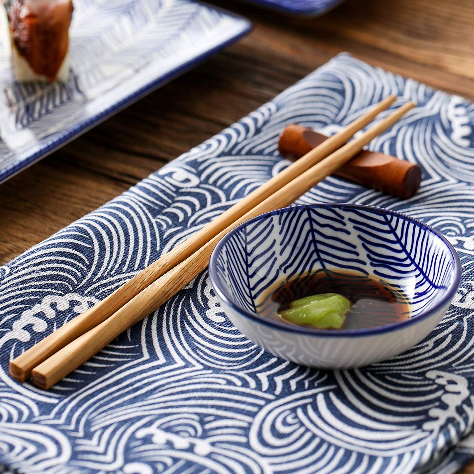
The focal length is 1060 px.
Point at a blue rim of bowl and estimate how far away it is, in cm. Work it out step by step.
Pixel: (332, 331)
Edges: (209, 274), (459, 280)
Apparent size = sqrt((459 - 209)^2 + (280 - 274)^2) = 250 px
Real size ≈ 8.7 cm
Distance from the camera = focal length * real size / apparent size = 1060 * 8.7 / 250 = 36.9 cm
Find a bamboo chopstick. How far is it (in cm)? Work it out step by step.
Pixel: (183, 252)
Edges: (12, 374), (393, 98)
Apparent size = sqrt((393 - 12)^2 + (374 - 98)^2) = 470 px
Real size ≈ 19.0 cm
Distance from the camera = focal length * real size / apparent size = 1060 * 19.0 / 470 = 42.9 cm
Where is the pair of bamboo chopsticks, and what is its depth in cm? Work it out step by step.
Pixel: (188, 257)
Edges: (21, 380), (413, 104)
Apparent size = sqrt((413 - 21)^2 + (380 - 104)^2) = 479 px
Real size ≈ 19.1 cm
Distance from the camera = focal length * real size / apparent size = 1060 * 19.1 / 479 = 42.3 cm
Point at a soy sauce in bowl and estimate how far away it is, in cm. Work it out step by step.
Pixel: (345, 285)
Edges: (264, 295), (409, 302)
Apparent size = sqrt((409 - 264)^2 + (302 - 295)^2) = 145 px
Real size ≈ 5.6 cm
Distance from the camera = focal length * real size / apparent size = 1060 * 5.6 / 145 = 40.9 cm
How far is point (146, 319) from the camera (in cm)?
41.2
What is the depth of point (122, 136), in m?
0.561
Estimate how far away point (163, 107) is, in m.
0.592
